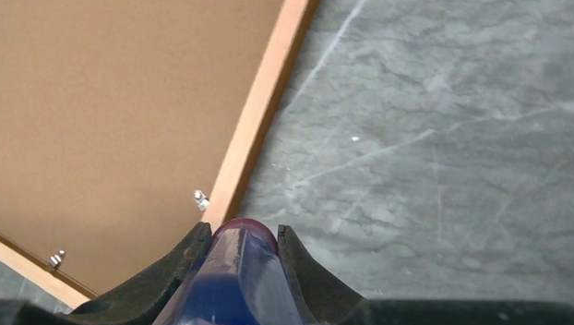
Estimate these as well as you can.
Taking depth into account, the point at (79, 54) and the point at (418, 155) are 26.6 cm apart.
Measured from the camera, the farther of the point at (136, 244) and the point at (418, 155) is the point at (136, 244).
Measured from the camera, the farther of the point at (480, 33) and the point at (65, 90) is the point at (65, 90).
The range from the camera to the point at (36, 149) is 31.9 cm.
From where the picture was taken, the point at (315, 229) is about 26.5 cm away.
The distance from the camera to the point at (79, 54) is 31.1 cm.
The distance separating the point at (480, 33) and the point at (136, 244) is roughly 26.8 cm.
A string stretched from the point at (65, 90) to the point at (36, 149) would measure 5.6 cm.
